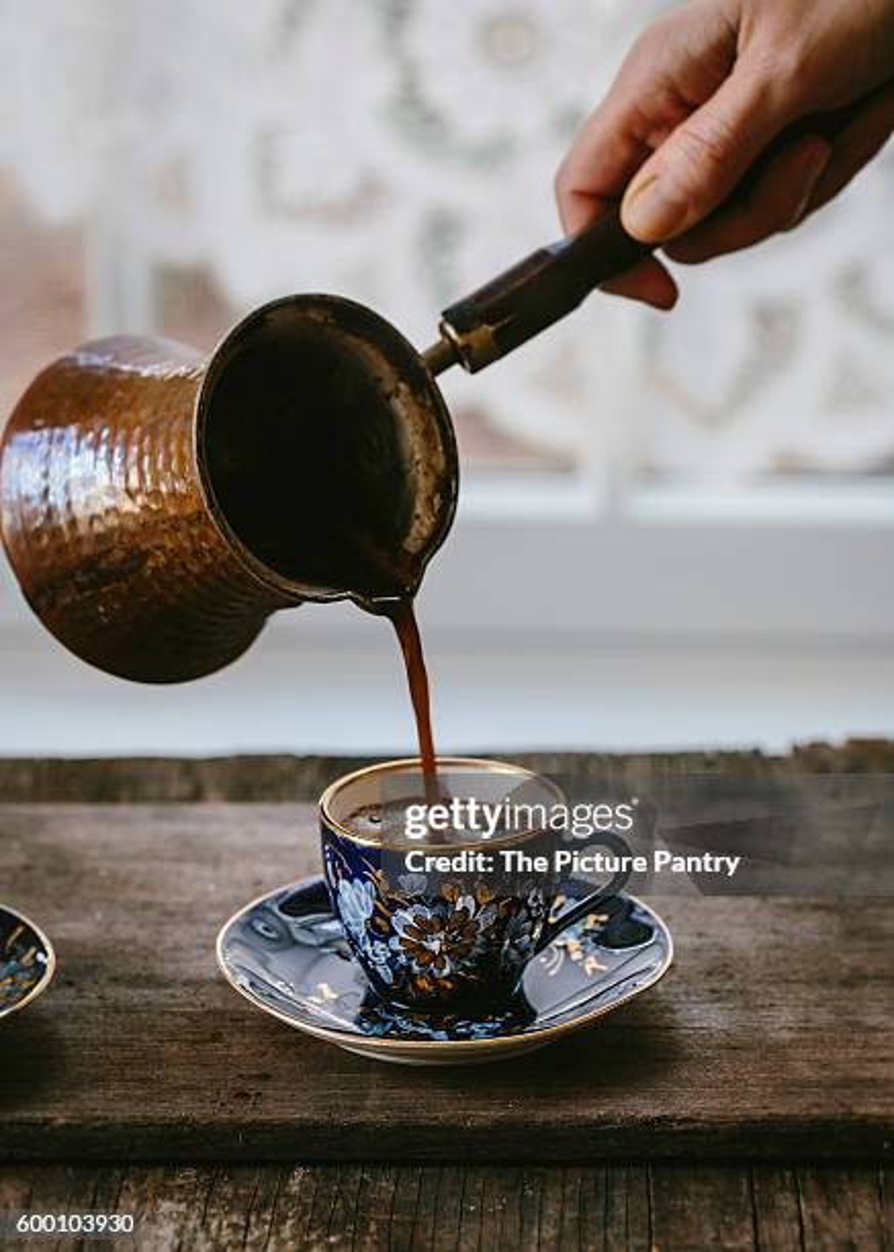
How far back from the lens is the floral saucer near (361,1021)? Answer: 72.2 cm
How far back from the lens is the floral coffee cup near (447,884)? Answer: 71.2 cm
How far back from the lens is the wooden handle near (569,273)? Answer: 83.7 cm
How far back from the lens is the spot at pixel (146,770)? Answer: 93.2 cm
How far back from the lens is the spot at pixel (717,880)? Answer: 82.1 cm
